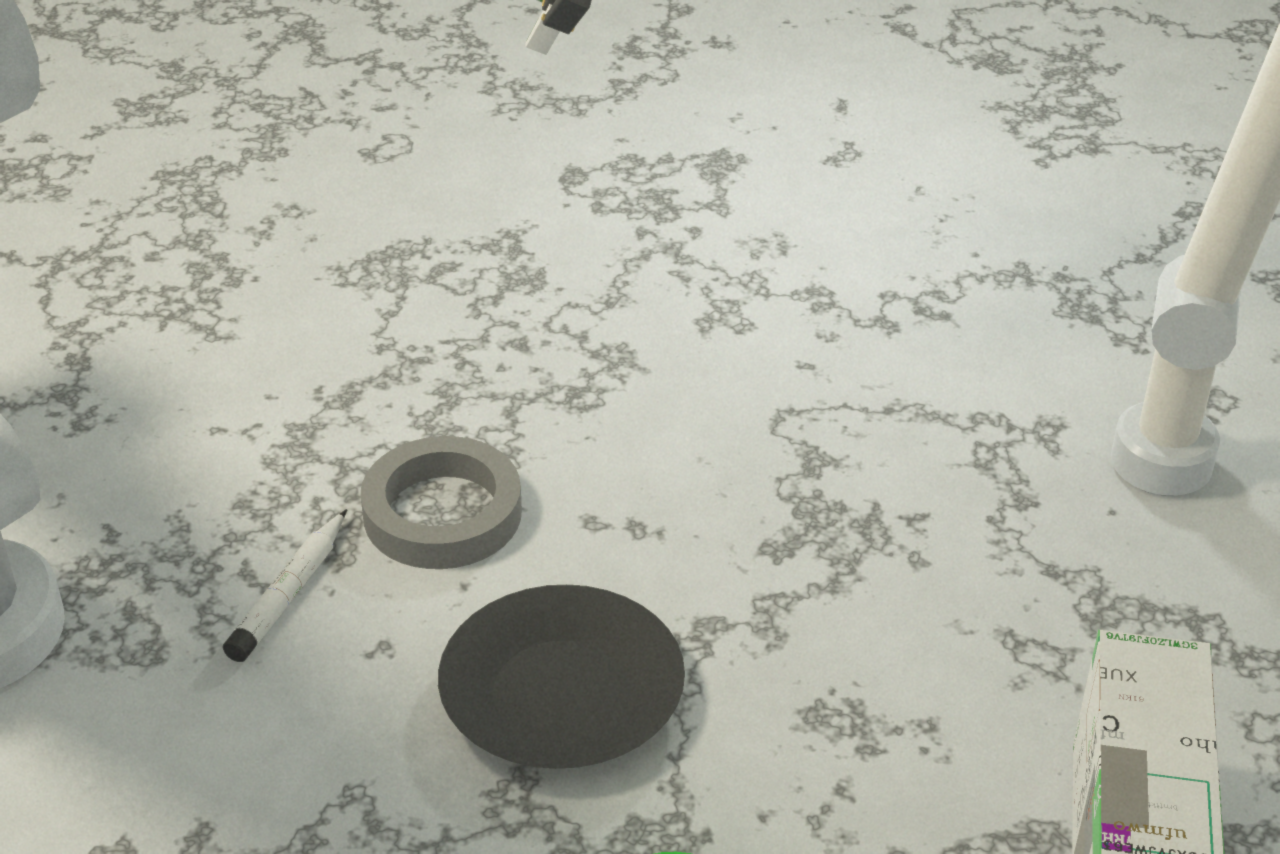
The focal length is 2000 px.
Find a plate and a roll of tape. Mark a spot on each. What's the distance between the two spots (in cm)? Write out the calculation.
Plate: pixel (561, 676), depth ~ 126.7 cm
Roll of tape: pixel (448, 538), depth ~ 133.4 cm
Difference across the image ~ 11.5 cm
Depth difference = 133.4 - 126.7 = 6.7 cm
Straight-line distance = sqrt(difference across the image**2 + depth difference**2) = sqrt(11.5**2 + 6.7**2) = 13.3 cm
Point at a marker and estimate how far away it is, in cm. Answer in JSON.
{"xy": [282, 591], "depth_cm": 130.7}
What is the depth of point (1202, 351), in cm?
132.1
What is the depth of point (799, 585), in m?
1.33
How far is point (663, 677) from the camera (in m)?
1.25
